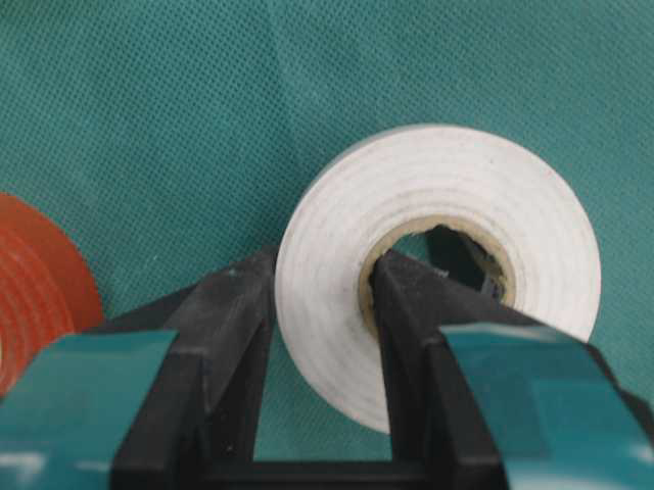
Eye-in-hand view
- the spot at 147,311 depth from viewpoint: 10.7 cm
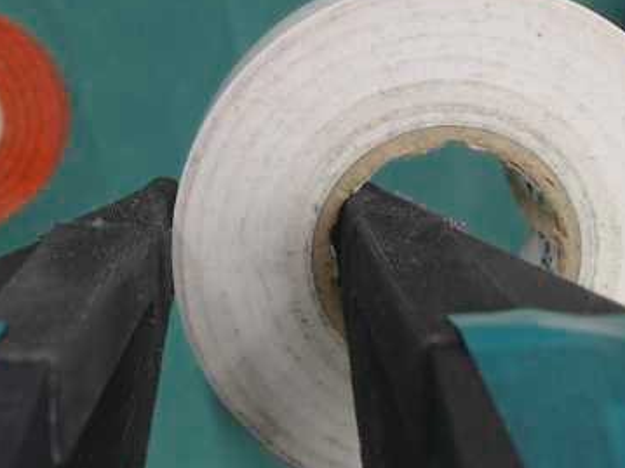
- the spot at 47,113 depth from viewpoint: 35.5 cm
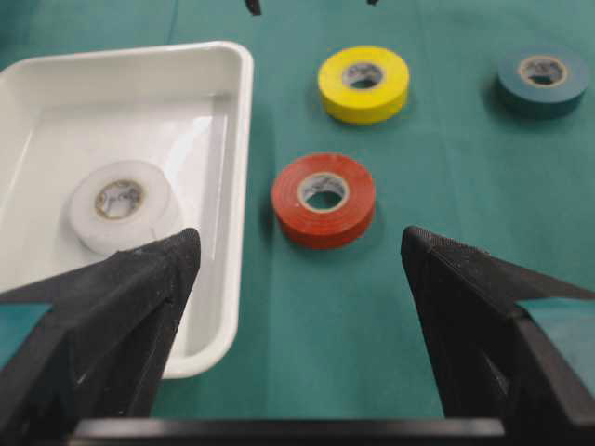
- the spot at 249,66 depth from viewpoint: 48.1 cm
